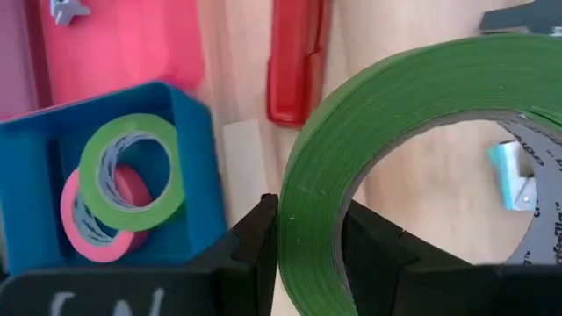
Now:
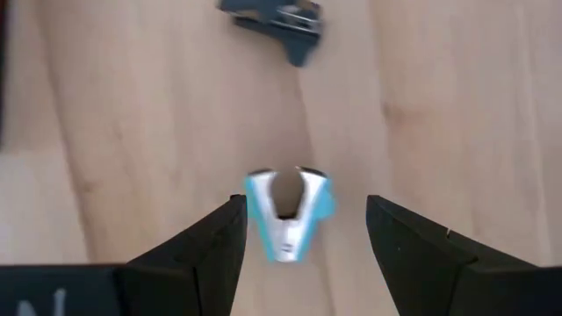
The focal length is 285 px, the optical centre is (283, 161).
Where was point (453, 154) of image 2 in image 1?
out of view
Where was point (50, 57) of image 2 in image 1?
[350, 68]
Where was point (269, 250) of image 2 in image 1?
[509, 201]
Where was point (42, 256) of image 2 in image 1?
hidden
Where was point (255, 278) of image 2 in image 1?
[492, 220]
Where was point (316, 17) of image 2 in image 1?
out of view
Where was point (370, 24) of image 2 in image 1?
out of view
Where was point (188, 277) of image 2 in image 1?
on the gripper
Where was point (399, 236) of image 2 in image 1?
on the gripper
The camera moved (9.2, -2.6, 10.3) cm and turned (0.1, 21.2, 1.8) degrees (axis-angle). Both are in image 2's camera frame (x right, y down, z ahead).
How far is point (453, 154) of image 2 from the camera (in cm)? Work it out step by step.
Match in image 1: out of view, so can't triangulate
Depth ~ 17.2 cm
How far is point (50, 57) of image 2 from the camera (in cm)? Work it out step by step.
Match in image 1: (350, 68)
Lens distortion: small
With the camera's turn undone = (350, 68) rotated by (-0.1, -21.2, -1.8) degrees = (240, 70)
Shift in x = 240 - 50 = 190 px
Pixels from centre = 240 - 283 = -43 px
Depth = (focal length * move right - pixels from centre * move ahead) / shift = (285 * 9.2 - (-43) * 10.3) / 190 = (2622 - (-442.9)) / 190 = 3064.9 / 190 = 16.1 cm
